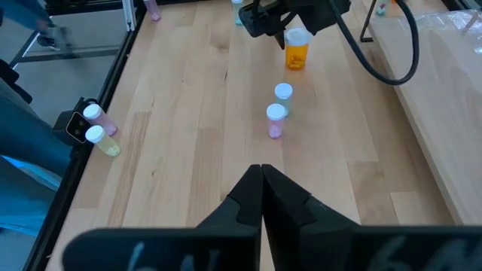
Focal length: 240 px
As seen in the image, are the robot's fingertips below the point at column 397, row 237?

no

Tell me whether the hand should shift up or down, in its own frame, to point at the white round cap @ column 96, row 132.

down

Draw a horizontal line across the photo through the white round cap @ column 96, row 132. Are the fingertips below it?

yes

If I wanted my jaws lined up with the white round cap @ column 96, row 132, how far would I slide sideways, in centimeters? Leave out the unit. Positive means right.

-23.1

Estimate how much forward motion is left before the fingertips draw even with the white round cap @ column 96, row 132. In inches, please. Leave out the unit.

9.7

